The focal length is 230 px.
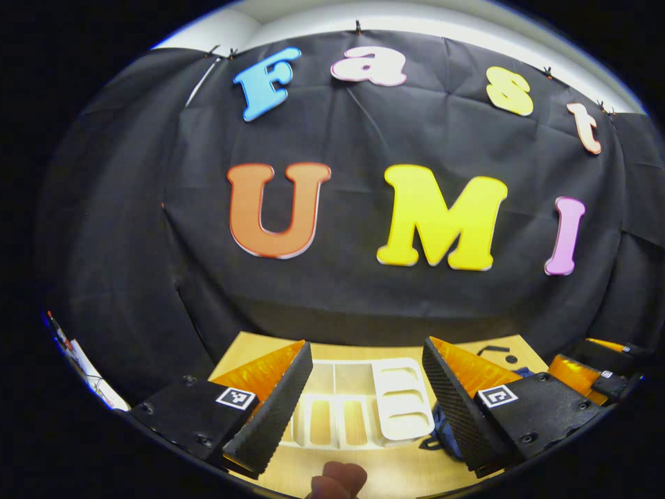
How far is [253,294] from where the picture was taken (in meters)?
0.69

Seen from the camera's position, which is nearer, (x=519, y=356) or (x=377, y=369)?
(x=377, y=369)

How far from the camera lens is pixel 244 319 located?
73.9cm

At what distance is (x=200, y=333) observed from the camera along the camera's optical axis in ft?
2.66

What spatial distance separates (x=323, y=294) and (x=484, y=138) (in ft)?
2.23

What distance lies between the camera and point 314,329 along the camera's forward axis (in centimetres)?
69.2

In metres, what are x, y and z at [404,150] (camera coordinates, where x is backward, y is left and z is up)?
(-0.473, -0.170, 0.283)

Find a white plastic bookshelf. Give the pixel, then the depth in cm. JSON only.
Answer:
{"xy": [368, 402], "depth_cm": 41.6}

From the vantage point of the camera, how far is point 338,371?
0.42m

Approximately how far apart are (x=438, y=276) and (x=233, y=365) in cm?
68.9

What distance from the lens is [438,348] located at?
10.8 cm

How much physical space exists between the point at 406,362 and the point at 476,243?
1.313ft

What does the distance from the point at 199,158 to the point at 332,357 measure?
2.813ft

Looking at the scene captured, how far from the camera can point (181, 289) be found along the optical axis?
714mm

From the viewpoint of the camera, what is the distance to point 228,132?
1.854 feet

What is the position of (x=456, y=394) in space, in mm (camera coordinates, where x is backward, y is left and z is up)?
(-64, -50, -73)

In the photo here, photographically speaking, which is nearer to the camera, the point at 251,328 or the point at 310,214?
the point at 310,214
